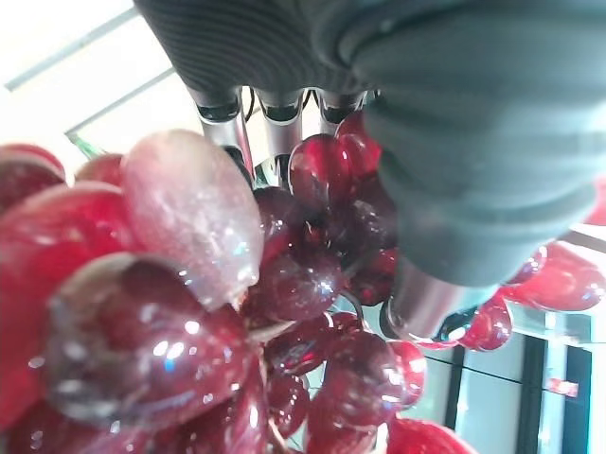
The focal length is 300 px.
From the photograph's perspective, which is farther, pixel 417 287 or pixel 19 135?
pixel 19 135

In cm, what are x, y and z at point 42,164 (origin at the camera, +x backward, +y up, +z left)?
(-6.9, 1.9, 6.2)

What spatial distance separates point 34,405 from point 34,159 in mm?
55

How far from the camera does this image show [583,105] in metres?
0.04

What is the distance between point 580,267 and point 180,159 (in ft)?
0.37

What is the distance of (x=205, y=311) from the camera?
0.06 meters

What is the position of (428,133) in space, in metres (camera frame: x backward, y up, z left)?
(-0.048, 0.018, -0.019)

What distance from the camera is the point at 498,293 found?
9.5cm

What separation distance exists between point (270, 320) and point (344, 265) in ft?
0.08

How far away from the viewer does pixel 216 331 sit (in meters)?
0.06

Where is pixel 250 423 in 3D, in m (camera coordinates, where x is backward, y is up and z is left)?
(-0.068, -0.041, 0.013)

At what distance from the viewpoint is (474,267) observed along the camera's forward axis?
2.37 inches

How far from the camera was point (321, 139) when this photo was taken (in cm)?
8.9

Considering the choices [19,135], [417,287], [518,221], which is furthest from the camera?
[19,135]

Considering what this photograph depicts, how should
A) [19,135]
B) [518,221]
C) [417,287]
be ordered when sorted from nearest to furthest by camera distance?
1. [518,221]
2. [417,287]
3. [19,135]

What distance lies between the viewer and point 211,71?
0.228ft

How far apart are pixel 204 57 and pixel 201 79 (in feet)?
0.04

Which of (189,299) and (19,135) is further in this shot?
(19,135)

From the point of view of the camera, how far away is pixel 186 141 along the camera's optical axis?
0.240 ft

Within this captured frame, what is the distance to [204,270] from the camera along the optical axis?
63 mm

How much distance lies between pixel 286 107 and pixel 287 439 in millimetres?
114

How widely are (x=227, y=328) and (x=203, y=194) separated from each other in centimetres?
3.1
